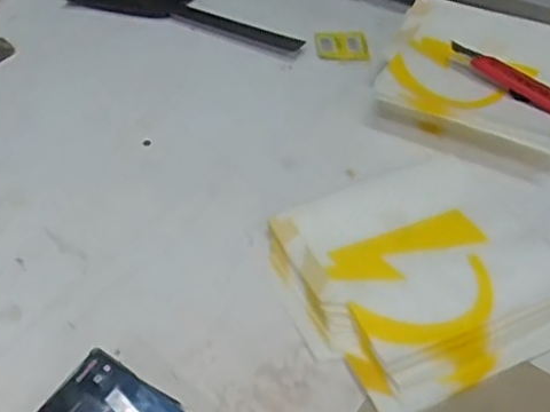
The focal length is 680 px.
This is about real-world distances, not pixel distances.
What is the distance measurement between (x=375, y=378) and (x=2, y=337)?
285 mm

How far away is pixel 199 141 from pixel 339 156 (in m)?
0.14

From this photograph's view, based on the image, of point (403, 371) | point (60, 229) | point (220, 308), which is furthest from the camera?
point (60, 229)

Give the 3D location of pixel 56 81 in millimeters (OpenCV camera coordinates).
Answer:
(-247, -141, 755)

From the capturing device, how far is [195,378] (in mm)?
504

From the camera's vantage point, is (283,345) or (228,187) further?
(228,187)

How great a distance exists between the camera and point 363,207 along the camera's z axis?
60.6 centimetres

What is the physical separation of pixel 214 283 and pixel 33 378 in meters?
0.15

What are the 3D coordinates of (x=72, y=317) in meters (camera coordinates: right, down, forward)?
(-0.160, 0.088, 0.541)

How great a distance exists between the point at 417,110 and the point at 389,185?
0.09 metres

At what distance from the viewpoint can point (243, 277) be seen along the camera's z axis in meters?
0.56

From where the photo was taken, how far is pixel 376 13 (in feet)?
2.77

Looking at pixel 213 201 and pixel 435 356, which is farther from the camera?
pixel 213 201

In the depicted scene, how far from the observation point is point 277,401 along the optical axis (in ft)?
1.61

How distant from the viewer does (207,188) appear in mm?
640

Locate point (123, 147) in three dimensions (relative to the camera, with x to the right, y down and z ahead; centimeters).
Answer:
(-15.3, -6.0, 67.9)

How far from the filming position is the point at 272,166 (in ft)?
2.16

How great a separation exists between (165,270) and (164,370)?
0.10m

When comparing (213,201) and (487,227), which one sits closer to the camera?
(487,227)

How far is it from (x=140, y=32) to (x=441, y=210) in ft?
1.39

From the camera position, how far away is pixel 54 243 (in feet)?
1.96

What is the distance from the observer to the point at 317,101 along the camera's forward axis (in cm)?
71.6

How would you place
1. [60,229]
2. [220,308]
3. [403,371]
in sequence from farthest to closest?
1. [60,229]
2. [220,308]
3. [403,371]
